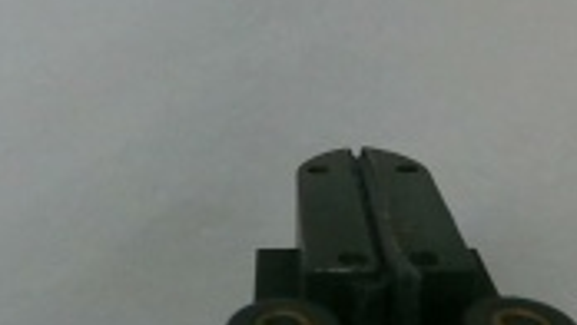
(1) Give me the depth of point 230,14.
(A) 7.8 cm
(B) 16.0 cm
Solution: B
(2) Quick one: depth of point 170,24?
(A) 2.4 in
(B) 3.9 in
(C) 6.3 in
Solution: C
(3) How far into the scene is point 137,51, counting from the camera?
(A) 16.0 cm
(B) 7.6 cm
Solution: A
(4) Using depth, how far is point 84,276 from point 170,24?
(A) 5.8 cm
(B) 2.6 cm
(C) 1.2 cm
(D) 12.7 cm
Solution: A
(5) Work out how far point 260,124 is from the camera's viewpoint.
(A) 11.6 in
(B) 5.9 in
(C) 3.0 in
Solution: B
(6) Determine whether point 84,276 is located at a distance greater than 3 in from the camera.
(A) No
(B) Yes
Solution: B
